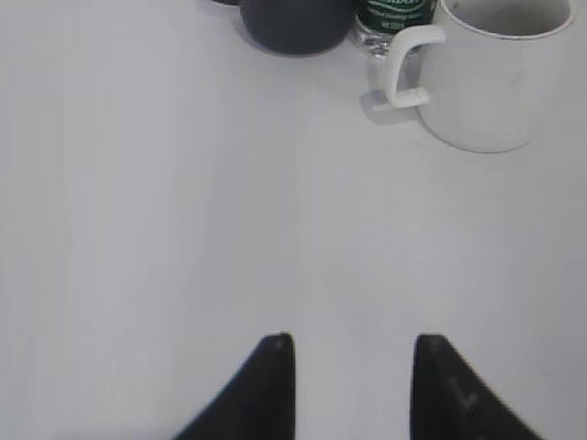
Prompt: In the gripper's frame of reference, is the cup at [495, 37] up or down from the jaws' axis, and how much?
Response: It's 1.4 inches up.

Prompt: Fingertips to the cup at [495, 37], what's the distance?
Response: My estimate: 11.2 inches.

